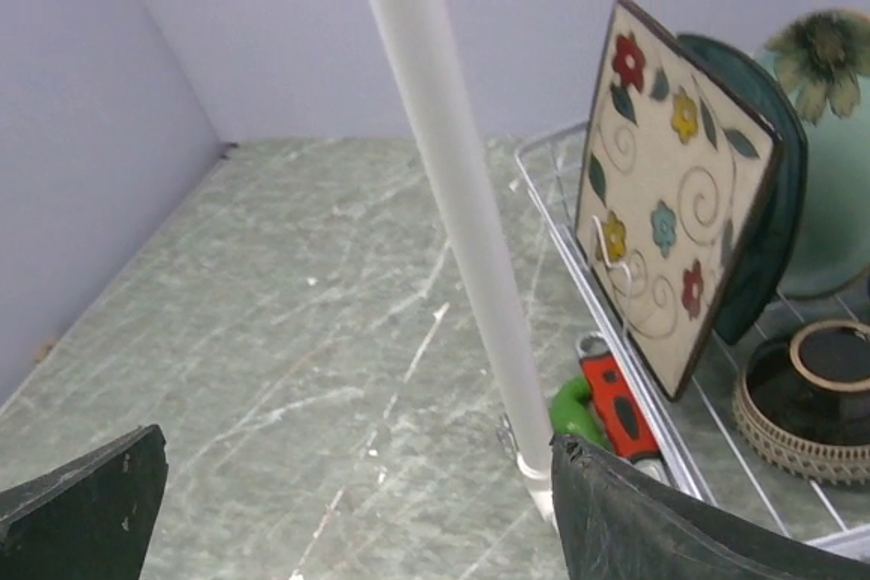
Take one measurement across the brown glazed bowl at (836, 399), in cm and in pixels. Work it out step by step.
Real size ≈ 9.9 cm
Edge pixels: (819, 480), (855, 321)
Apparent size = √((855 − 819)² + (480 − 321)²) = 163 px
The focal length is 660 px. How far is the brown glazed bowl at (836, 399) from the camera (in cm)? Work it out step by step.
Depth = focal length × real size / apparent size = 660 × 9.9 / 163 = 40.1 cm
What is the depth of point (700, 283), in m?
0.42
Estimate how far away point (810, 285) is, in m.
0.47
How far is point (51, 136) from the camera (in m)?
0.87
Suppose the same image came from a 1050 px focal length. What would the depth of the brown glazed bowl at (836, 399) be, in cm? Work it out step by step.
Depth = focal length × real size / apparent size = 1050 × 9.9 / 163 = 63.8 cm
